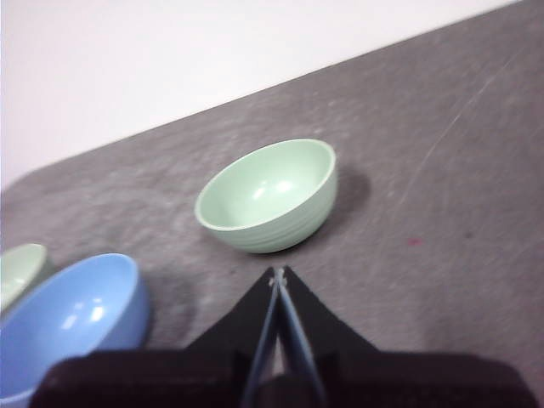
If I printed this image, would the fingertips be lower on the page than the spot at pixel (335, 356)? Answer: no
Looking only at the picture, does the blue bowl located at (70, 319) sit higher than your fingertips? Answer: no
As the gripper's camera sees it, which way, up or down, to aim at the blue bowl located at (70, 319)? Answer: down
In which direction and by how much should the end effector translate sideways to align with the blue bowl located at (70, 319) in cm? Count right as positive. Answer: -19.3
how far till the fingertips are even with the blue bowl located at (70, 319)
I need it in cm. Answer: 18.1
